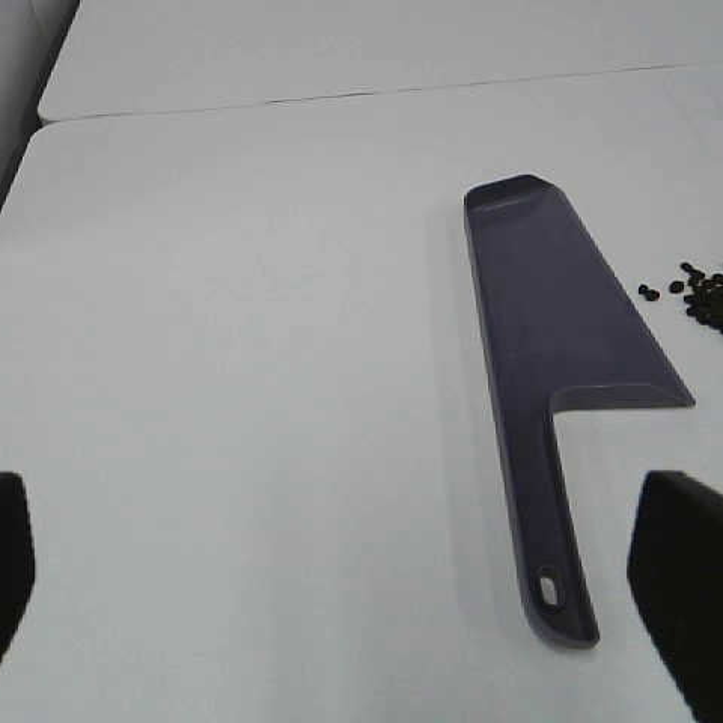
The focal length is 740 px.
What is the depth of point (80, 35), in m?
0.807
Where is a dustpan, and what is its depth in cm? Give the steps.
Location: (549, 311)
Edges: (495, 421), (688, 391)
Apparent size = √((688 - 495)² + (421 - 391)²) = 195 px
Actual size ≈ 11.9 cm
Distance from the camera = focal length × actual size / apparent size = 740 × 11.9 / 195 = 45.2 cm
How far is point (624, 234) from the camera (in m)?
0.547
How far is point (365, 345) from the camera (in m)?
0.494
